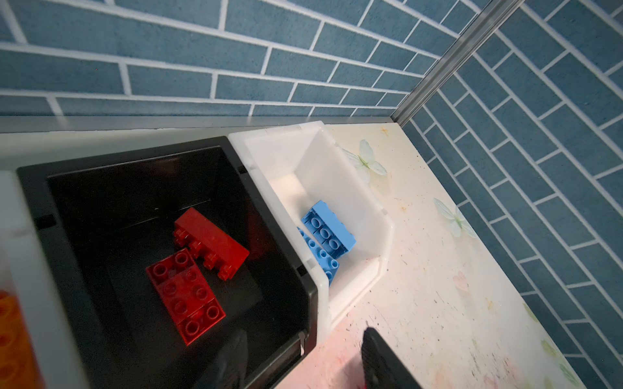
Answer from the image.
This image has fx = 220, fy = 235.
If the camera were rotated 180 degrees about its viewing axis, would the red lego at <198, 234> appear to the left of the gripper?
A: no
B: yes
A
Swiping on a touchscreen showing this image from the red lego at <198, 234> straight over to the blue lego at <321, 220>, would the swipe go left or right?
A: left
B: right
B
If the blue lego at <321, 220> were pushed sideways until it fit snugly against the blue brick at <87, 80>, which way would it travel in the photo, left or right?
A: right
B: left
B
Taking the top-left corner as the origin, which would have the minimum y pixel coordinate, the blue brick at <87, 80> or the red lego at <198, 234>?
A: the red lego
B: the blue brick
B
Pulling a blind down over this picture from the top, which disappears first: the blue lego at <321, 220> or the blue brick at <87, 80>?
A: the blue lego
B: the blue brick
B
